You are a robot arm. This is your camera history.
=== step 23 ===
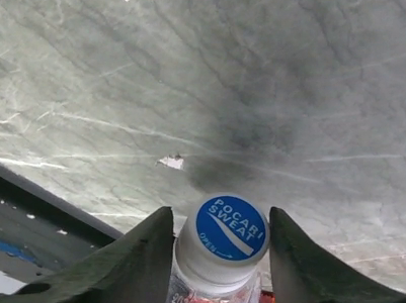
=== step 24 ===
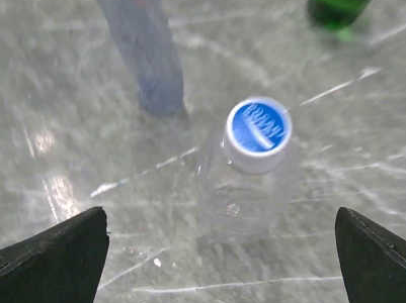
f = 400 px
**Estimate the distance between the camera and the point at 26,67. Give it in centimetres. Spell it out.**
forty-three centimetres

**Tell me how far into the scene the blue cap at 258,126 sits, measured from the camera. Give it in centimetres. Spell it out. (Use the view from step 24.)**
eighteen centimetres

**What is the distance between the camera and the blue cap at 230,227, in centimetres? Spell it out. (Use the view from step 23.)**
thirteen centimetres

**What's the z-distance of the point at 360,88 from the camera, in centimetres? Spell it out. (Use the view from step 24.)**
forty-two centimetres

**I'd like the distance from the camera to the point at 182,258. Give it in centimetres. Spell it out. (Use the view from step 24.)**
thirty-seven centimetres

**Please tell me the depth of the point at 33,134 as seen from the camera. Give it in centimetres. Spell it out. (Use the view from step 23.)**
fifteen centimetres

